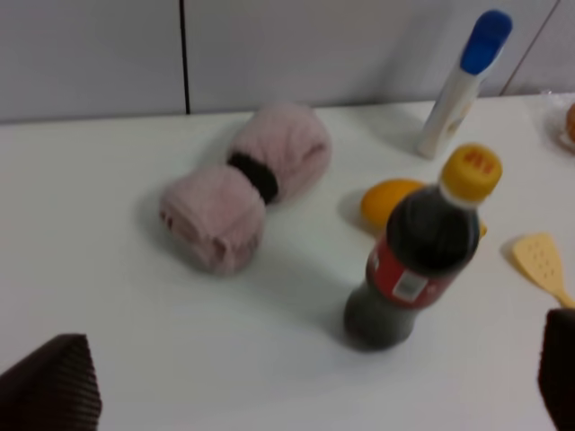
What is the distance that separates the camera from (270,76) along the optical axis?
588 mm

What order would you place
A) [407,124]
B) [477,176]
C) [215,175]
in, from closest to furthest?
[477,176], [215,175], [407,124]

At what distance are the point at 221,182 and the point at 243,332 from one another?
0.13m

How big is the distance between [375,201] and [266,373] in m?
0.19

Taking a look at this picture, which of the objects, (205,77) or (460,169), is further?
(205,77)

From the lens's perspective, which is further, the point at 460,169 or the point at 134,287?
the point at 134,287

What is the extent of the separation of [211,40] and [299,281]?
0.812 ft

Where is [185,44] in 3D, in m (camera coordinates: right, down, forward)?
(-0.098, -0.162, 0.532)

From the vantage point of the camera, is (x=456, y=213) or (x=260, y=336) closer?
(x=456, y=213)

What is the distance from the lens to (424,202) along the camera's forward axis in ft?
1.12

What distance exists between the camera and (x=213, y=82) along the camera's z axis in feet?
1.89

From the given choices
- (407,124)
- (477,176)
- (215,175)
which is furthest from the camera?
(407,124)

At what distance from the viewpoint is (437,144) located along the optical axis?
59.6 centimetres

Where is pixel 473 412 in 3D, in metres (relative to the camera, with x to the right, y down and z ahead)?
(0.156, 0.167, 0.461)

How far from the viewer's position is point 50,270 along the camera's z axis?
47.6cm

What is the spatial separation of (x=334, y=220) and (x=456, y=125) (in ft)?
0.56

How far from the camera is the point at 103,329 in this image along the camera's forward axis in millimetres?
455

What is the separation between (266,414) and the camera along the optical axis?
43.6 cm

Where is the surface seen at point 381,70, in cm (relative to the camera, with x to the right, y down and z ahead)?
(10.6, -15.9, 61.5)

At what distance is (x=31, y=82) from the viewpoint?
1.758ft

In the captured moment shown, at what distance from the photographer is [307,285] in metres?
0.50

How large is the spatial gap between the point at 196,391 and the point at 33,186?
0.25 metres

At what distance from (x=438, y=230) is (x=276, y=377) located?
0.651ft
